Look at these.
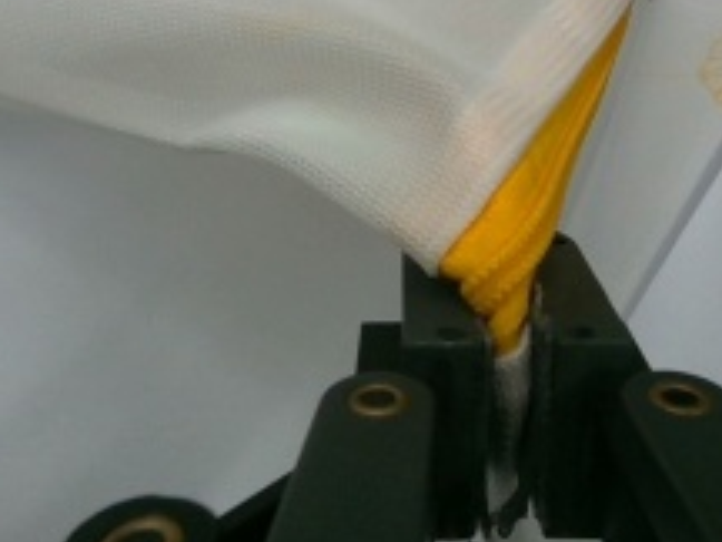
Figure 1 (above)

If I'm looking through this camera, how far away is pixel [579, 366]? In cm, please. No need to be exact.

Somewhere near 8 centimetres.

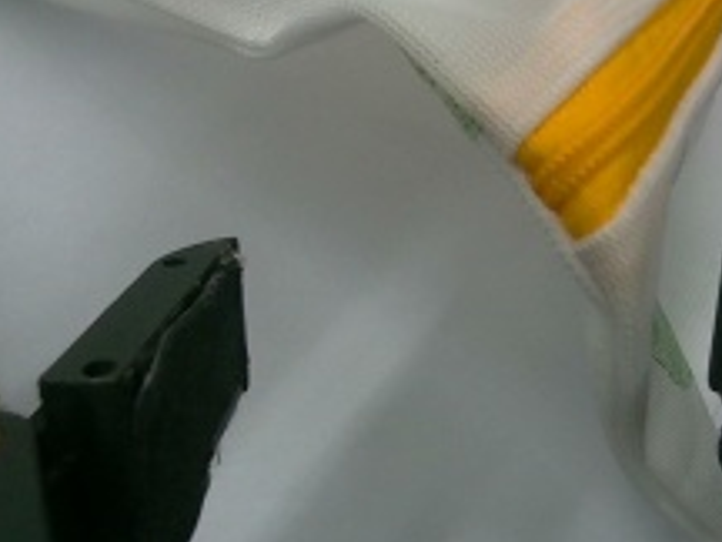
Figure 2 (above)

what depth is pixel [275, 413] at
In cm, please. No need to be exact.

Somewhere near 15 centimetres.

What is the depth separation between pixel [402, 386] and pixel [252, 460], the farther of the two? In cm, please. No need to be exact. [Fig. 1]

It's 9 centimetres farther away.

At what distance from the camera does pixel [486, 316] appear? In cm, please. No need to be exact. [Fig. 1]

Close to 9 centimetres.

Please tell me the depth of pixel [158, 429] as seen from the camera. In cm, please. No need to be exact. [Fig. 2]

Roughly 7 centimetres.

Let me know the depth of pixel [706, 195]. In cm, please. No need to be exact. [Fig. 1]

Close to 21 centimetres.

